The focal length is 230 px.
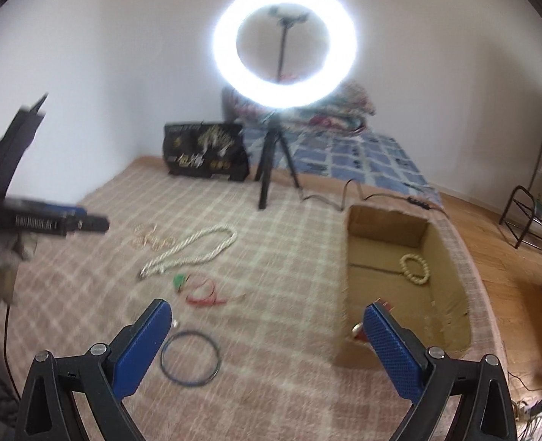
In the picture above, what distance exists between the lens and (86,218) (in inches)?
6.59

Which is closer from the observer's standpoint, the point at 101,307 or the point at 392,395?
the point at 392,395

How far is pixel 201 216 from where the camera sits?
441 mm

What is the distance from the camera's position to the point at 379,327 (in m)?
0.09

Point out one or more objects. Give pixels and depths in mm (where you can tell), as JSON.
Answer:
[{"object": "dark blue bangle", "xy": [191, 359]}, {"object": "cardboard box", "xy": [344, 273], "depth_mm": 257}, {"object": "bead bracelet", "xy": [415, 269]}]

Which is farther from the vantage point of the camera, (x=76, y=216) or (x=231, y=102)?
(x=231, y=102)

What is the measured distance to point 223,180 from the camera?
577 mm

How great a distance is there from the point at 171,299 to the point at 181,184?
0.36m

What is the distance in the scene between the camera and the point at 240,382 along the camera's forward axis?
7.69 inches

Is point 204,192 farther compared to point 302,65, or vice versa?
point 302,65

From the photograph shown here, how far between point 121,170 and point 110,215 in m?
0.28

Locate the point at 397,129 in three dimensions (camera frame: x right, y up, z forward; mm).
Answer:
(890, 647, 1385)

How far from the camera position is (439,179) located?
144.2 centimetres

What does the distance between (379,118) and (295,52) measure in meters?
0.73

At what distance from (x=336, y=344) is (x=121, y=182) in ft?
2.16

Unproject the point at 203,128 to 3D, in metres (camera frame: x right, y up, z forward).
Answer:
(-0.166, 0.230, 0.534)

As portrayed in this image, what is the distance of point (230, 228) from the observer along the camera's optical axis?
16.00 inches

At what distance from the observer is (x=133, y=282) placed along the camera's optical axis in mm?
294
